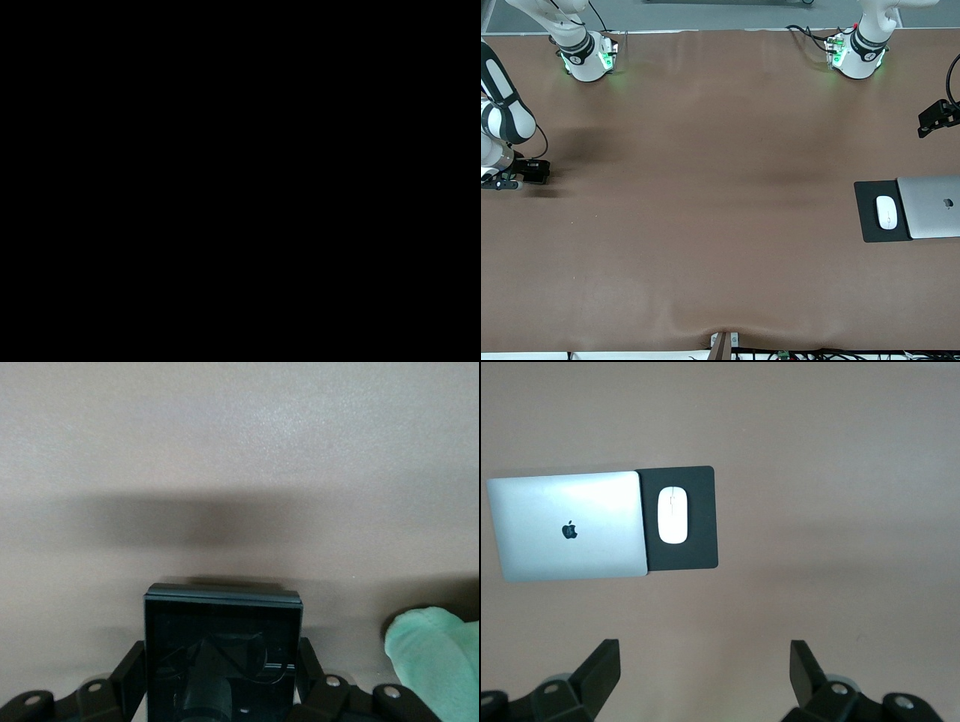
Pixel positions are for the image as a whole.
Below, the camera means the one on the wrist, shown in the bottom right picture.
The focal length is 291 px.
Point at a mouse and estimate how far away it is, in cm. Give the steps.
Pixel: (672, 513)
Endpoints: (672, 487), (672, 543)
Size in the image = 543 - 487 = 56 px
Actual size ~ 11.3 cm
Distance from the camera = focal length * actual size / size in the image = 291 * 11.3 / 56 = 58.7 cm
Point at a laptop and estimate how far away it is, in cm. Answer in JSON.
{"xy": [567, 525], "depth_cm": 58.1}
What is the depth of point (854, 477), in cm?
58.2
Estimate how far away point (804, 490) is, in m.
0.585
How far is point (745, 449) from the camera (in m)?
0.571
